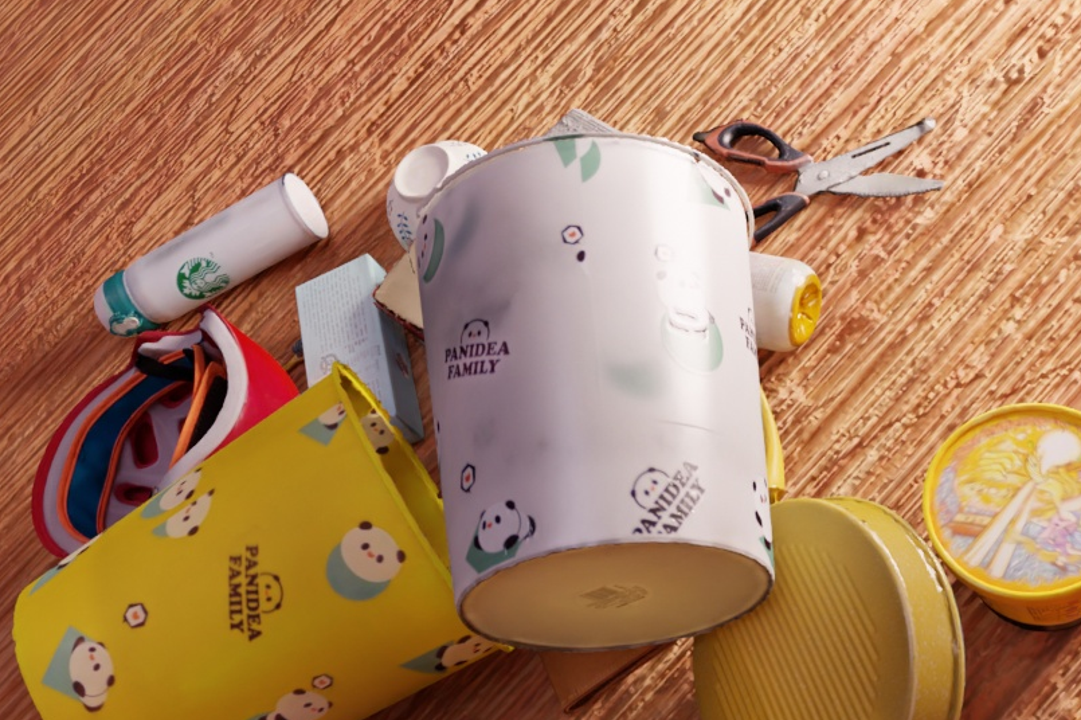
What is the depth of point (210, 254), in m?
1.109
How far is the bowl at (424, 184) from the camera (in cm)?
107.7
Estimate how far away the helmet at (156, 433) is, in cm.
99.6
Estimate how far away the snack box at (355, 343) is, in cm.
103.4
